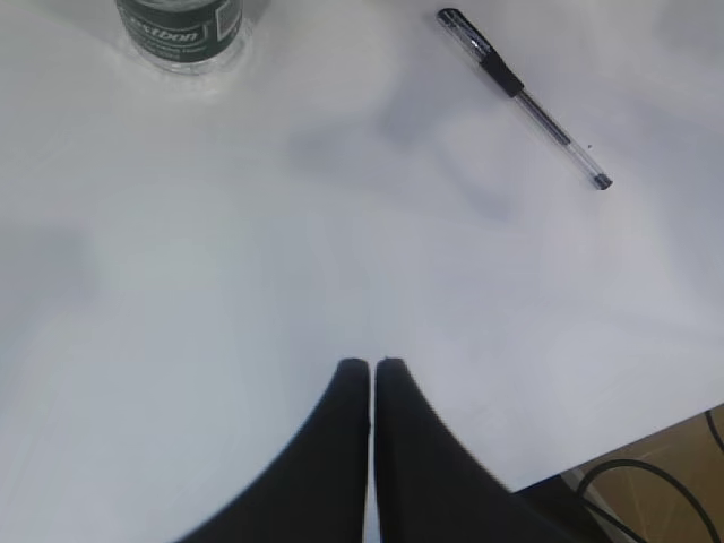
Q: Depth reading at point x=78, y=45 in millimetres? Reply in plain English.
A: About 296 millimeters.
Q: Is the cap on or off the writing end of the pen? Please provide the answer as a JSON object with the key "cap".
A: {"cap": "on"}
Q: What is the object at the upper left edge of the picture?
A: It is a clear container with a dark green label, only partly in view.
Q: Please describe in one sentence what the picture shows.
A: The picture shows a white tabletop with a black and clear pen and a partly visible container with a dark green label, while dark gripper fingers extend from the bottom edge and black cables are visible beyond the table at the lower right.
